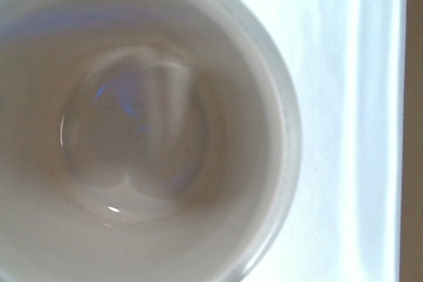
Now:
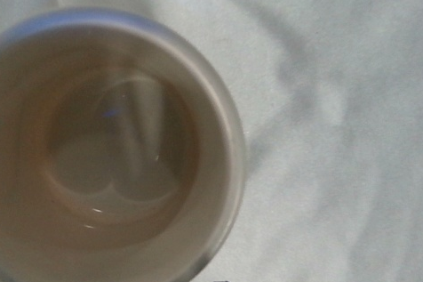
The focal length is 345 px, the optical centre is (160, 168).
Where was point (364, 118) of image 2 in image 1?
out of view
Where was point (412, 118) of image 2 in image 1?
out of view
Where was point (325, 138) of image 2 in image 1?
out of view
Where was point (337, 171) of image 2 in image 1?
out of view
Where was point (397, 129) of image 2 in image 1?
out of view
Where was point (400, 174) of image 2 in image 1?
out of view
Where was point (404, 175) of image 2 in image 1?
out of view
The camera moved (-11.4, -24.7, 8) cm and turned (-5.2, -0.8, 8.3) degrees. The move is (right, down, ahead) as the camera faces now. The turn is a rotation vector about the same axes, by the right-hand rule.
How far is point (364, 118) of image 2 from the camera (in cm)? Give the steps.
Same point in image 1: out of view, so can't triangulate
Estimated depth ≈ 19.3 cm
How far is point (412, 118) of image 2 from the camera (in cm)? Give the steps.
Same point in image 1: out of view, so can't triangulate
Estimated depth ≈ 19.4 cm
